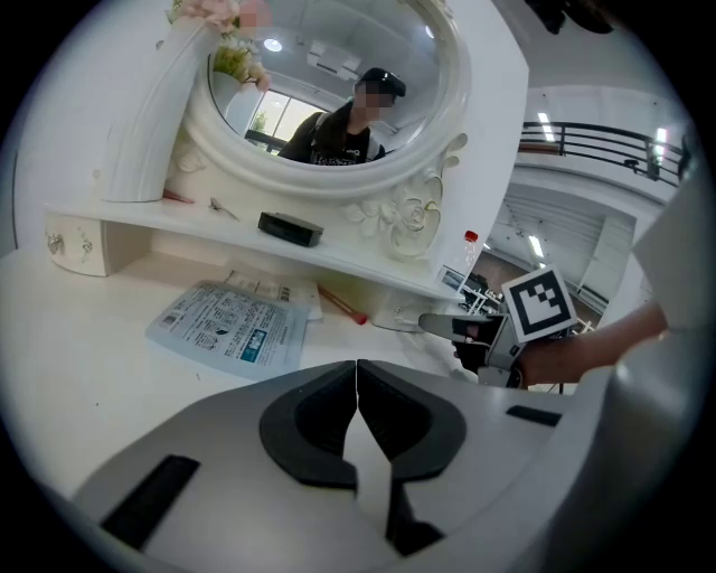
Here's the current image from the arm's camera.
In this image, which is closer: the spot at x=371, y=321 or the spot at x=482, y=234? Tell me briefly.
Answer:
Closer: the spot at x=371, y=321
Is it the spot at x=414, y=231 or the spot at x=243, y=366 that's farther from the camera? Answer in a sentence.
Answer:
The spot at x=414, y=231 is the farther one.
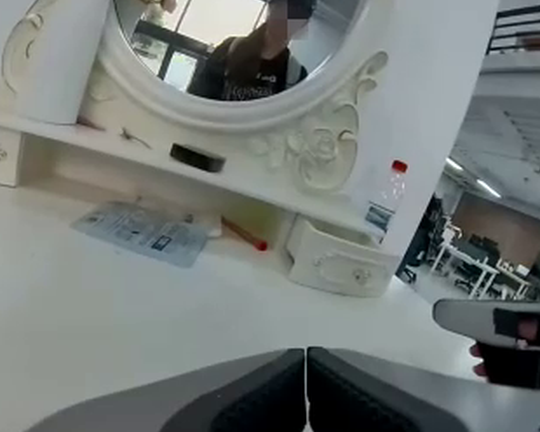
In this image, which is closer: the spot at x=532, y=312 or the spot at x=222, y=253? Tell me briefly.
Answer:
Closer: the spot at x=532, y=312
Is it the spot at x=94, y=49 or the spot at x=272, y=321 that's farther from the camera? Answer in a sentence.
Answer:
The spot at x=94, y=49 is the farther one.
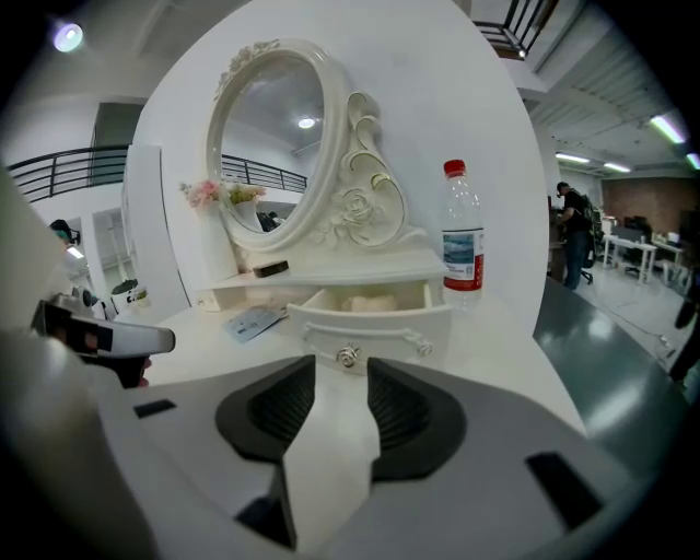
In this image, which is closer: the spot at x=382, y=292 or the spot at x=310, y=375? Tell me briefly.
Answer:
Closer: the spot at x=310, y=375
Is it the spot at x=407, y=173 or the spot at x=401, y=417 that's farther from the camera? Answer in a sentence.
Answer:
The spot at x=407, y=173 is the farther one.
